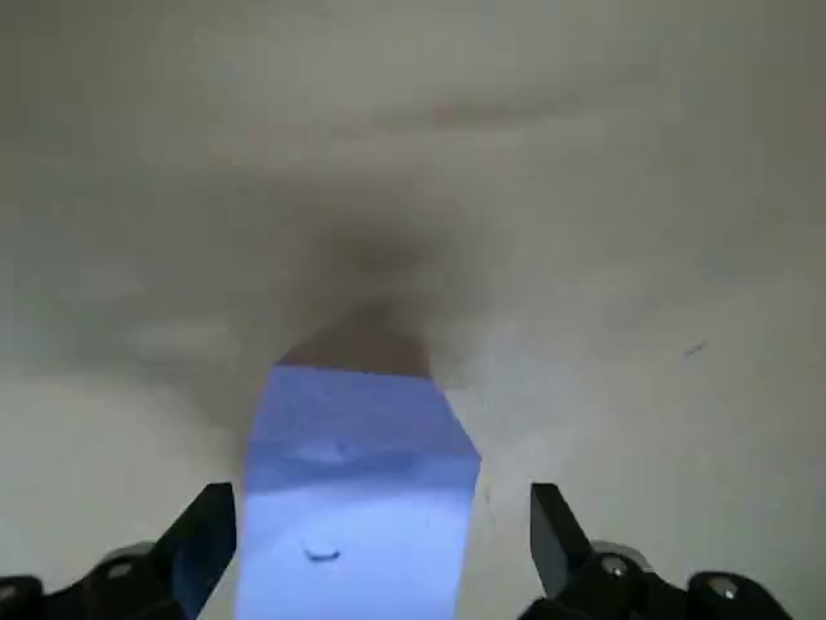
1. To line the tool tip up with the purple block at (358, 472), do you move up or down in the image?
Up.
2. please estimate depth for the purple block at (358, 472)
(in mm) A rough figure will do.
Roughly 122 mm.
3. The purple block at (358, 472) sideways from the fingers: how far (mm)? A rough figure will do.
5 mm to the left.
